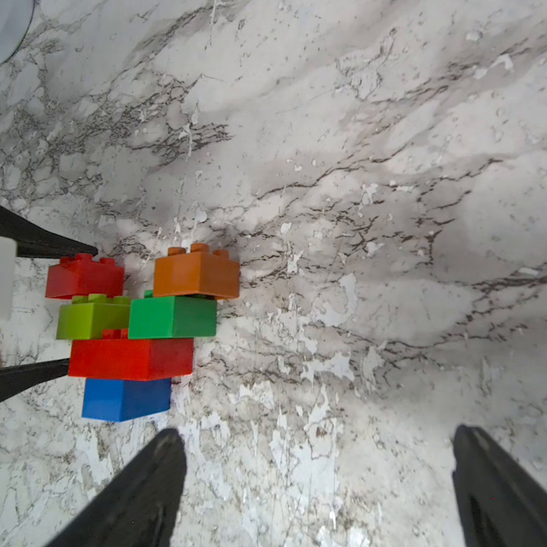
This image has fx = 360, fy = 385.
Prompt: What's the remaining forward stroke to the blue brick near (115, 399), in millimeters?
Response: 69 mm

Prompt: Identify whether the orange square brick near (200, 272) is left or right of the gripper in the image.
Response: left

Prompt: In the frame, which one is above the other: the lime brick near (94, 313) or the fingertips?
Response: the lime brick near (94, 313)

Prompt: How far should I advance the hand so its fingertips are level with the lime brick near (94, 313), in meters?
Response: 0.098 m

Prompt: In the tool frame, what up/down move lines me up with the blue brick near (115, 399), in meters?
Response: down 0.060 m

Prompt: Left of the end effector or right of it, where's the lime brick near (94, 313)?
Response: left

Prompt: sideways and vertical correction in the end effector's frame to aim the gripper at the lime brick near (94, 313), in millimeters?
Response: left 122 mm, down 31 mm

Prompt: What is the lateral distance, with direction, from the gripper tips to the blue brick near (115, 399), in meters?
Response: left 0.102 m

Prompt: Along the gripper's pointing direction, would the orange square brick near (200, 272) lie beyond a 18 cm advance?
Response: no

